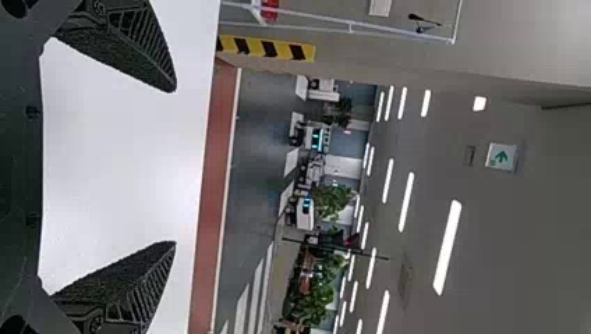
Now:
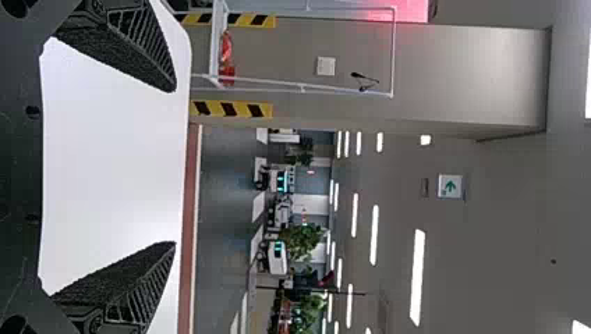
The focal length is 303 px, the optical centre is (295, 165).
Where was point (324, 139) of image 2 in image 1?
[363, 101]
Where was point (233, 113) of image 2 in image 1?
[273, 53]
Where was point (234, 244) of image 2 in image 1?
[264, 194]
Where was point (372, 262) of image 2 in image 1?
[400, 229]
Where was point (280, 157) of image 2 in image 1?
[317, 116]
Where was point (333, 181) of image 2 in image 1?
[369, 145]
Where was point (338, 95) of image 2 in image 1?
[389, 39]
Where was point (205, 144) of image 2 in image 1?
[243, 89]
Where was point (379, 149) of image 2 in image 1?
[424, 114]
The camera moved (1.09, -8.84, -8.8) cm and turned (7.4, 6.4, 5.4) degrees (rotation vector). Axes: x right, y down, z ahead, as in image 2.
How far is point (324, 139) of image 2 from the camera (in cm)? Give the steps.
Match in image 1: (363, 101)
Lens distortion: small
Corrected for the turn = (363, 101) rotated by (-7.4, -6.4, -5.4) degrees = (323, 137)
Shift in y = 137 - 139 = -2 px, too small to triangulate
Estimated depth ~ 901.7 cm
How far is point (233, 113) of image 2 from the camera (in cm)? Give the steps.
Match in image 1: (273, 53)
Lens distortion: small
Corrected for the turn = (273, 53) rotated by (-7.4, -6.4, -5.4) degrees = (232, 98)
Shift in y = 98 - 113 = -15 px
Pixels from centre = 98 - 165 = -67 px
Depth = (focal length * move down - pixels from centre * move ahead) / shift = (303 * (-8.84) - (-67) * (-8.8)) / (-15) = (-2678.52 - 589.6) / (-15) = -3268.12 / (-15) = 217.9 cm
